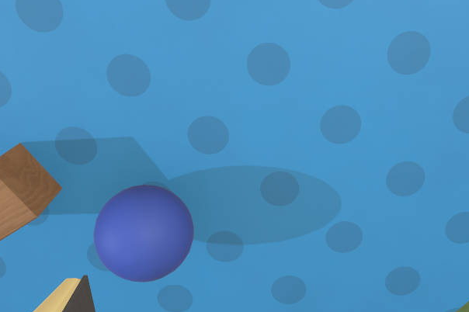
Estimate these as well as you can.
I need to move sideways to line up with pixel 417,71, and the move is two inches right.
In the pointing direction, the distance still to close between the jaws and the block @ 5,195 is four inches.
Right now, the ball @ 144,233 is five inches from the gripper tips.
